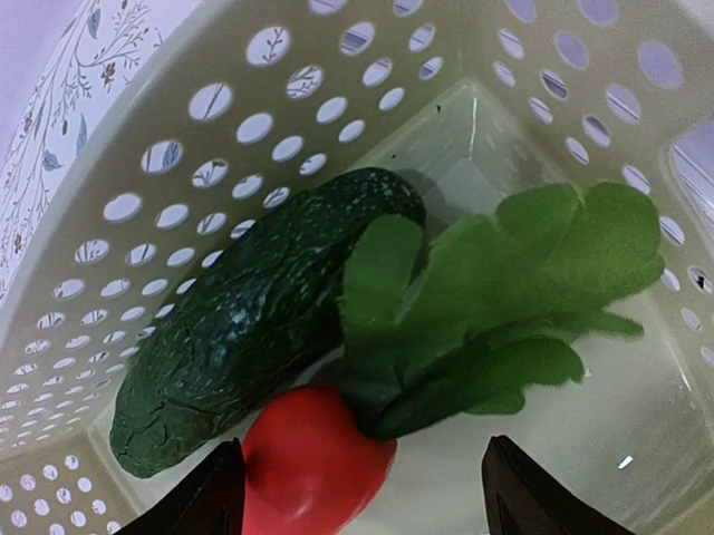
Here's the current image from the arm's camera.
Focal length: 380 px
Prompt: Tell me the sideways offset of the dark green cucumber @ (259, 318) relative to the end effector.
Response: Close to 2.6 cm left.

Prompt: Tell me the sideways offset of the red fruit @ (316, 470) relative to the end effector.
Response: Close to 1.3 cm left.

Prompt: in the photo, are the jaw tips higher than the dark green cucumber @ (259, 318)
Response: No.

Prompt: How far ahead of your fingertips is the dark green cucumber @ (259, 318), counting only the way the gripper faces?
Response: Still 1.7 cm.

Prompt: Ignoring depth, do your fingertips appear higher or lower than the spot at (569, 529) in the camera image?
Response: In the camera image, the fingertips appear higher than the spot at (569, 529).

